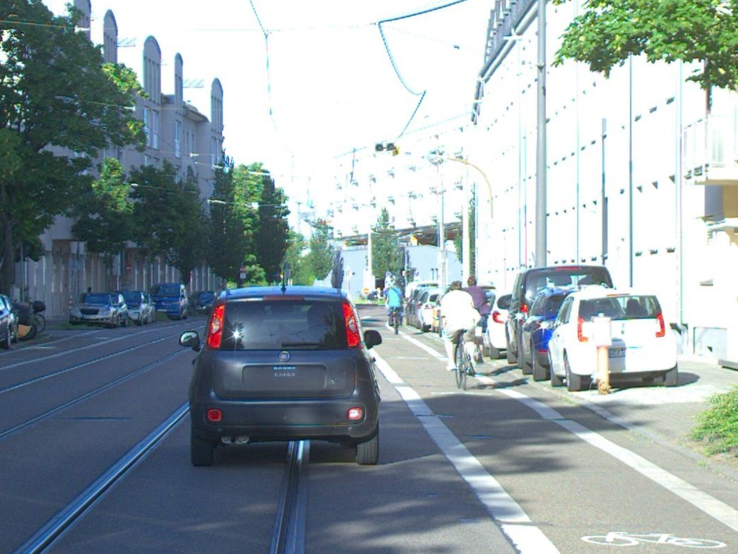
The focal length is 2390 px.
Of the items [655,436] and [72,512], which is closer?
[72,512]

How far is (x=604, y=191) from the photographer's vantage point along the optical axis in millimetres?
65899

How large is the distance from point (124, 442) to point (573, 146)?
53110mm

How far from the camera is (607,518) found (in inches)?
623

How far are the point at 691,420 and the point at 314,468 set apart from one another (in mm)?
7825

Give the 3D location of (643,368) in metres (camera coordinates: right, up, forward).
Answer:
(3.98, -1.32, 34.70)

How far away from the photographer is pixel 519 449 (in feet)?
71.9

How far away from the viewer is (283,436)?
19888 mm

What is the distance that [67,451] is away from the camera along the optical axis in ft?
69.6

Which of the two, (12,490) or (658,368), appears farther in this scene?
(658,368)

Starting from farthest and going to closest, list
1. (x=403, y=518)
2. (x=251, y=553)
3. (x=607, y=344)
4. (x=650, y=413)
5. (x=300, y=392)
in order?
(x=607, y=344), (x=650, y=413), (x=300, y=392), (x=403, y=518), (x=251, y=553)

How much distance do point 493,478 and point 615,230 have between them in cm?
4571

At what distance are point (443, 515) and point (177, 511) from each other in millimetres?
1745

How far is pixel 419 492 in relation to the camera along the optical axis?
17320 millimetres

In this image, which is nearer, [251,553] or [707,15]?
[251,553]

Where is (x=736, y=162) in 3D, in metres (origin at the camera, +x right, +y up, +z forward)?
(6.29, 1.94, 41.03)

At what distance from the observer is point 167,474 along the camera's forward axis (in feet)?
61.4

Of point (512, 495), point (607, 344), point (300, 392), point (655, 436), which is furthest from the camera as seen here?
point (607, 344)

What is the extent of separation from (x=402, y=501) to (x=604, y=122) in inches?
1996

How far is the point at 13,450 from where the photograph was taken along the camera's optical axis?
21.2 metres

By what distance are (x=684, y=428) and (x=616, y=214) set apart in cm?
3833

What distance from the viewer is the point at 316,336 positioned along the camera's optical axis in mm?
19444

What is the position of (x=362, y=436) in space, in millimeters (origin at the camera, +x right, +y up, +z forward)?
(-58, -1322, 19888)
